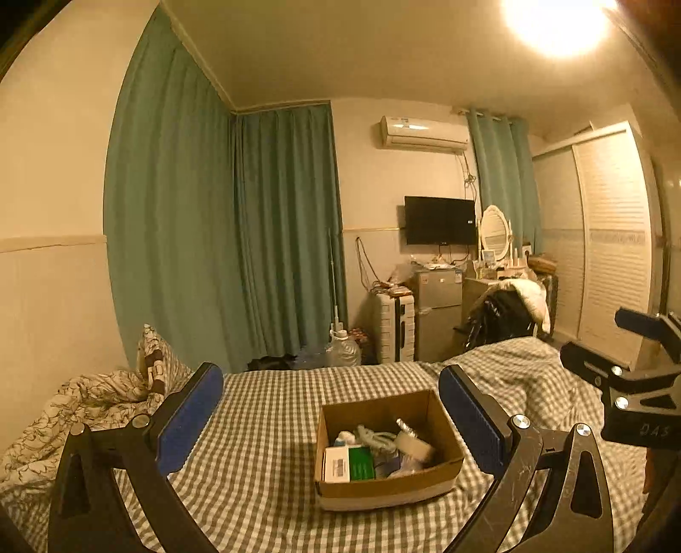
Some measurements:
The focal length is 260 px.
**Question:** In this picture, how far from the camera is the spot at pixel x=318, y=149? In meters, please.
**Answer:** Roughly 2.18 m

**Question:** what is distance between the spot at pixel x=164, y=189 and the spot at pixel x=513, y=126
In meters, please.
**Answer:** Roughly 3.43 m

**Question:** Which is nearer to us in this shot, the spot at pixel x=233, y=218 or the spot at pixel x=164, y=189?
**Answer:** The spot at pixel x=164, y=189

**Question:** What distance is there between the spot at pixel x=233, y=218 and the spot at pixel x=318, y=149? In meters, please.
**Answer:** Roughly 1.00 m

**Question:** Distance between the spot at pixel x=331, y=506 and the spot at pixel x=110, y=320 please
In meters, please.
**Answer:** Roughly 0.84 m

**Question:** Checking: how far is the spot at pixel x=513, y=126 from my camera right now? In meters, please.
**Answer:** Roughly 2.03 m

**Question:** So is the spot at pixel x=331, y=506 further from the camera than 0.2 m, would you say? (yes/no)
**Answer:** Yes

